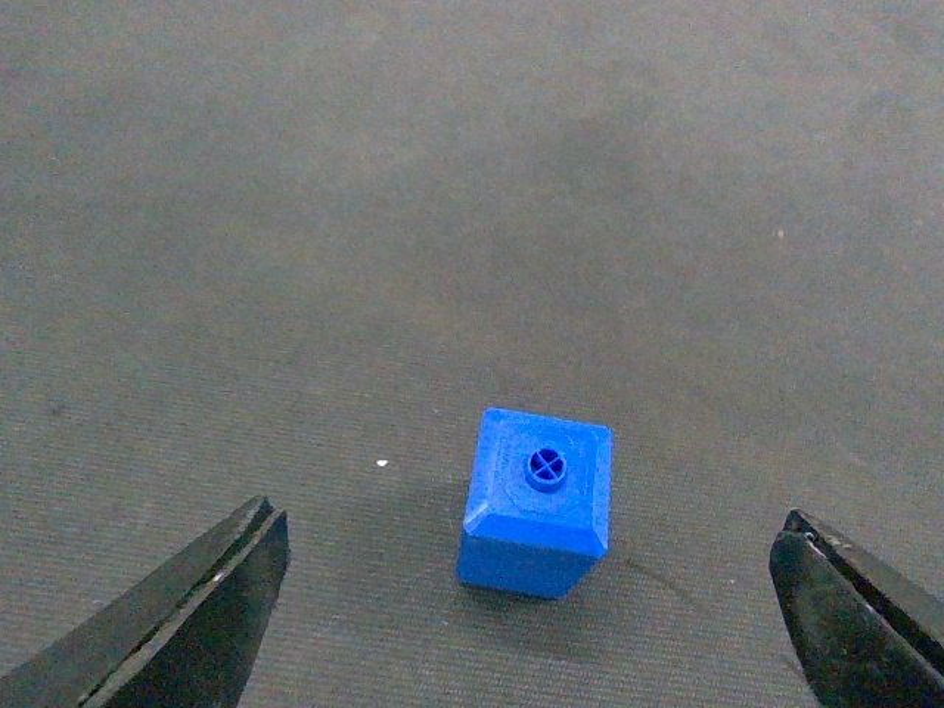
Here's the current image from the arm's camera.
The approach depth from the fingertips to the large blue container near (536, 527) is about 5 centimeters.
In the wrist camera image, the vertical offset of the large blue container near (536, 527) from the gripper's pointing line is 6 centimeters down.
